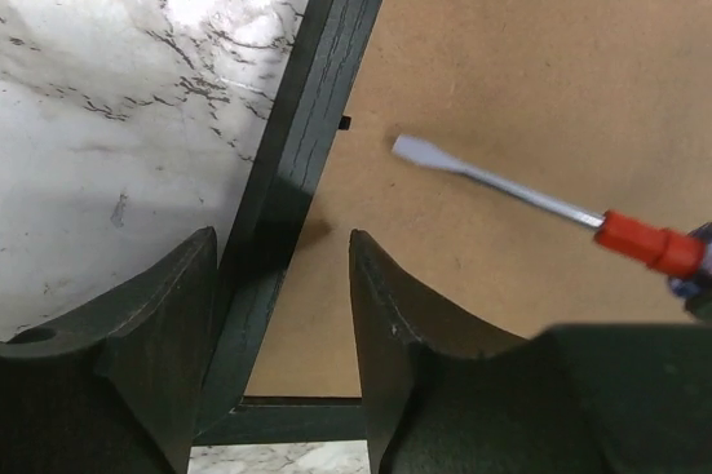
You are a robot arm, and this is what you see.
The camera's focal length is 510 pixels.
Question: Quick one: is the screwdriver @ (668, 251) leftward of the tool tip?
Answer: No.

